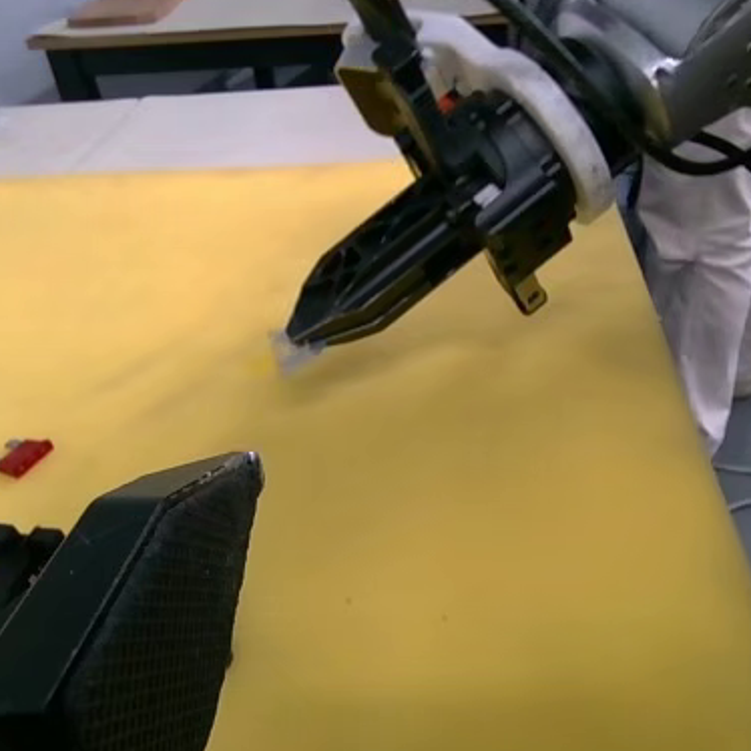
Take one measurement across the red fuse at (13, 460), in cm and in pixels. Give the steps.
Physical size ≈ 1.7 cm
Opposite edges: (0, 472), (36, 440)
Size in the image = √((36 - 0)² + (472 - 440)²) = 48 px
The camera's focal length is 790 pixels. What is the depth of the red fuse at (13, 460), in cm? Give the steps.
Depth = focal length · physical size / size in the image = 790 · 1.7 / 48 = 28.0 cm
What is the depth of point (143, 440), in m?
0.299
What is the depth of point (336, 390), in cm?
31.2
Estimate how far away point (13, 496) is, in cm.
27.9
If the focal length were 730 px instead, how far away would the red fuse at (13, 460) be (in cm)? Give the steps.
Depth = focal length · physical size / size in the image = 730 · 1.7 / 48 = 25.9 cm
